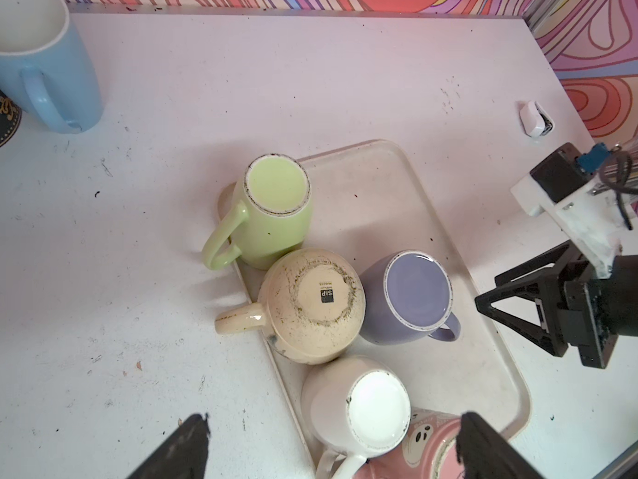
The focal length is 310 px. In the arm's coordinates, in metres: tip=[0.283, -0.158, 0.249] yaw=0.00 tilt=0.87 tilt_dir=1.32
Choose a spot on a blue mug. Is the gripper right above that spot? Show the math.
Blue mug: at (9, 26)
Going straight down, the gripper lands at: (264, 402)
Offset right in the image ~ -0.253 m
Offset up in the image ~ 0.300 m
Image right, in the arm's axes = (cos(yaw), sin(yaw)) = (cos(0.00), sin(0.00)) = (1.000, 0.000)
Image up, in the arm's axes = (-sin(yaw), cos(yaw)) = (0.000, 1.000)
Move = offset right * image right + offset up * image up = -0.253 * (1.000, 0.000) + 0.300 * (0.000, 1.000) = (-0.253, 0.300) m
Goal = tip + move = (0.283, -0.158) + (-0.253, 0.300) = (0.030, 0.142) m
Length of the move = sqrt((-0.253)**2 + 0.300**2) = 0.392 m
Lined up (within 0.02 m)? 0.392 >= 0.02, so no
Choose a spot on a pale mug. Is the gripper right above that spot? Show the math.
Pale mug: at (353, 395)
Going straight down, the gripper lands at: (264, 402)
Offset right in the image ~ 0.056 m
Offset up in the image ~ 0.007 m
Image right, in the arm's axes = (cos(yaw), sin(yaw)) = (cos(0.00), sin(0.00)) = (1.000, 0.000)
Image up, in the arm's axes = (-sin(yaw), cos(yaw)) = (0.000, 1.000)
Move = offset right * image right + offset up * image up = 0.056 * (1.000, 0.000) + 0.007 * (0.000, 1.000) = (0.056, 0.007) m
Goal = tip + move = (0.283, -0.158) + (0.056, 0.007) = (0.339, -0.151) m
Length of the move = sqrt(0.056**2 + 0.007**2) = 0.056 m
Lined up (within 0.02 m)? 0.056 >= 0.02, so no
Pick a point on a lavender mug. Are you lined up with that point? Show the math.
Lavender mug: at (409, 293)
Going straight down, the gripper lands at: (264, 402)
Offset right in the image ~ 0.120 m
Offset up in the image ~ 0.088 m
Image right, in the arm's axes = (cos(yaw), sin(yaw)) = (cos(0.00), sin(0.00)) = (1.000, 0.000)
Image up, in the arm's axes = (-sin(yaw), cos(yaw)) = (0.000, 1.000)
Move = offset right * image right + offset up * image up = 0.120 * (1.000, 0.000) + 0.088 * (0.000, 1.000) = (0.120, 0.088) m
Goal = tip + move = (0.283, -0.158) + (0.120, 0.088) = (0.403, -0.070) m
Length of the move = sqrt(0.120**2 + 0.088**2) = 0.149 m
Lined up (within 0.02 m)? 0.149 >= 0.02, so no
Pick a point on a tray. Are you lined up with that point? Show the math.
Tray: at (375, 216)
Going straight down, the gripper lands at: (264, 402)
Offset right in the image ~ 0.127 m
Offset up in the image ~ 0.205 m
Image right, in the arm's axes = (cos(yaw), sin(yaw)) = (cos(0.00), sin(0.00)) = (1.000, 0.000)
Image up, in the arm's axes = (-sin(yaw), cos(yaw)) = (0.000, 1.000)
Move = offset right * image right + offset up * image up = 0.127 * (1.000, 0.000) + 0.205 * (0.000, 1.000) = (0.127, 0.205) m
Goal = tip + move = (0.283, -0.158) + (0.127, 0.205) = (0.410, 0.047) m
Length of the move = sqrt(0.127**2 + 0.205**2) = 0.241 m
Lined up (within 0.02 m)? 0.241 >= 0.02, so no
